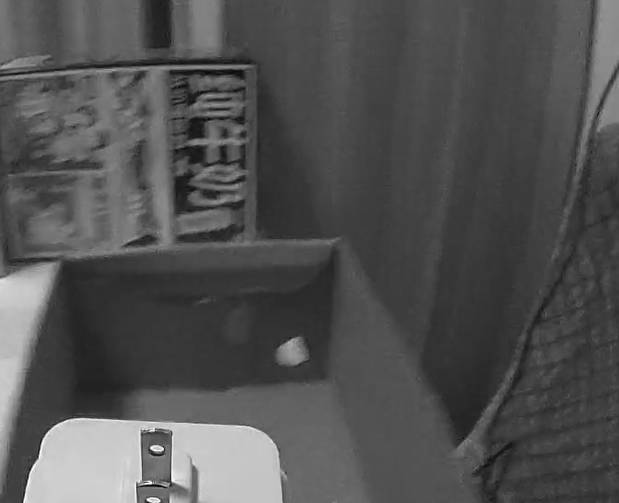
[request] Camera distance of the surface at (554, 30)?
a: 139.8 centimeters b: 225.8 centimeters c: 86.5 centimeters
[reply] c
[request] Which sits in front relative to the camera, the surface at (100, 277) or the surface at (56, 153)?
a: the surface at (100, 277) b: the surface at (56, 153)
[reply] a
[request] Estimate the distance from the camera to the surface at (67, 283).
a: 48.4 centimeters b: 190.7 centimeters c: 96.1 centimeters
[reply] a
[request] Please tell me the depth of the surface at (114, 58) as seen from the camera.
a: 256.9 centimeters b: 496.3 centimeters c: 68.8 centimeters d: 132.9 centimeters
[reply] c
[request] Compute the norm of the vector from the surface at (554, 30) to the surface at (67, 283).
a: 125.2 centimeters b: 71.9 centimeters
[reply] b
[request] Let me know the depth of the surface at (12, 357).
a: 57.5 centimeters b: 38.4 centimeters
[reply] a
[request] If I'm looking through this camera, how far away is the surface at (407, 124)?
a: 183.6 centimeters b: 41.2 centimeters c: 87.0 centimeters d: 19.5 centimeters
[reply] c
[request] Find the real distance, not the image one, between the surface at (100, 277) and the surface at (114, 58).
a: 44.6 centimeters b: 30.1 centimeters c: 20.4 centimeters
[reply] b
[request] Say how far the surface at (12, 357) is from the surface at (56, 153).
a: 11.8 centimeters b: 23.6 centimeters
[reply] b
